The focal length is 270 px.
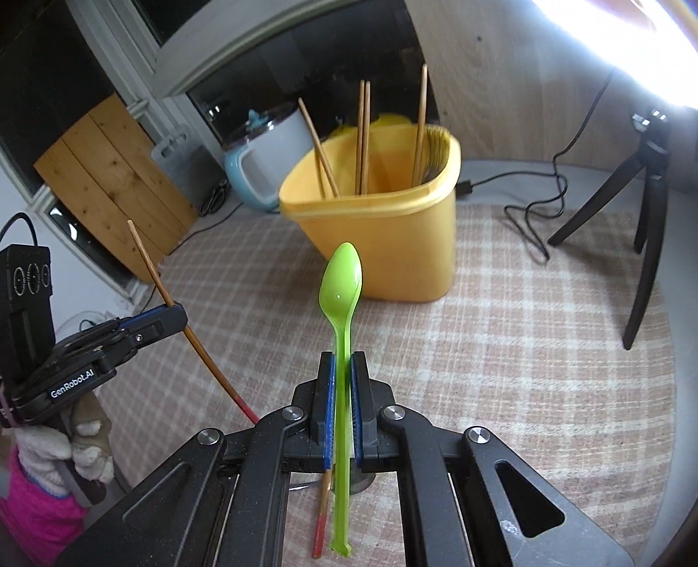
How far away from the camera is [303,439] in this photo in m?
0.069

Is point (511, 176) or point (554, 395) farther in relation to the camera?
point (511, 176)

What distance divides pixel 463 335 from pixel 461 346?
0.43 inches

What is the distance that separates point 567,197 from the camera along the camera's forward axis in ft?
0.902

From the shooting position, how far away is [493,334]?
0.727 ft

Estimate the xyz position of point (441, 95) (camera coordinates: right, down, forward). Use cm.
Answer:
(13.9, -28.2, 32.3)

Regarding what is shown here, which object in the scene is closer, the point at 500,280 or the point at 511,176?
the point at 500,280

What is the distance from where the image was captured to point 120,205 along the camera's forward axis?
43.7cm

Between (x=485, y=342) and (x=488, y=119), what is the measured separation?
0.331 meters

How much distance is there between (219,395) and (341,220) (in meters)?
0.254

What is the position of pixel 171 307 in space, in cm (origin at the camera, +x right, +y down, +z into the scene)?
(-11.9, 1.6, 15.6)

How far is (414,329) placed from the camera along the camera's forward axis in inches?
10.03

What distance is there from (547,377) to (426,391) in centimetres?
11.1

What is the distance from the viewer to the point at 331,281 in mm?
129

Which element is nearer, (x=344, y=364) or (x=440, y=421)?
(x=344, y=364)

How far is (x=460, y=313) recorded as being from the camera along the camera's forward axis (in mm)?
246

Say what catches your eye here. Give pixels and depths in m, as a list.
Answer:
- green spoon [342,283]: 0.127 m
- standing chopsticks [366,135]: 0.227 m
- yellow bin [393,244]: 0.198 m

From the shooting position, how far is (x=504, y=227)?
0.932 ft
